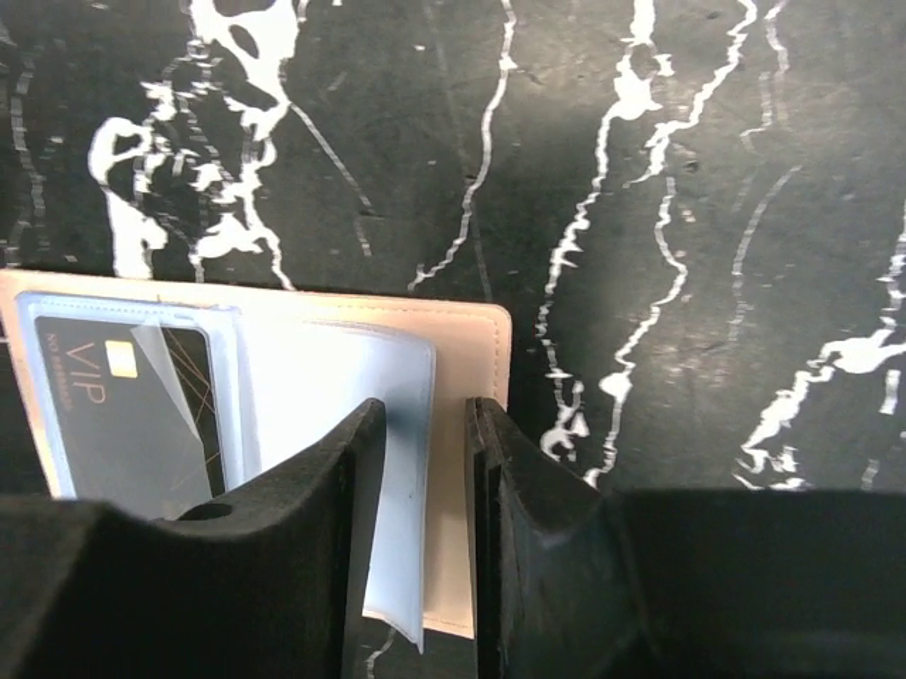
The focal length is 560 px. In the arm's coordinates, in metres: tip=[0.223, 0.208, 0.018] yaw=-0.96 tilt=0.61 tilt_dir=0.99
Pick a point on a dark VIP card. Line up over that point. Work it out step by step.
Dark VIP card: pixel (130, 385)
Where the gripper would land: (425, 405)
Offset right in the image: about -0.087 m
Offset up in the image: about -0.001 m
Image right, in the arm's axes = (cos(yaw), sin(yaw)) = (cos(-0.96), sin(-0.96)) = (0.574, -0.819)
Image up, in the arm's axes = (-sin(yaw), cos(yaw)) = (0.819, 0.574)
Move = offset right * image right + offset up * image up = -0.087 * (0.574, -0.819) + (-0.001) * (0.819, 0.574) = (-0.051, 0.071) m
New position = tip + move = (0.223, 0.208) + (-0.051, 0.071) = (0.172, 0.279) m
Distance to move = sqrt((-0.051)^2 + 0.071^2) = 0.087 m
Lined up to begin with (within 0.02 m)? 0.087 >= 0.02, so no
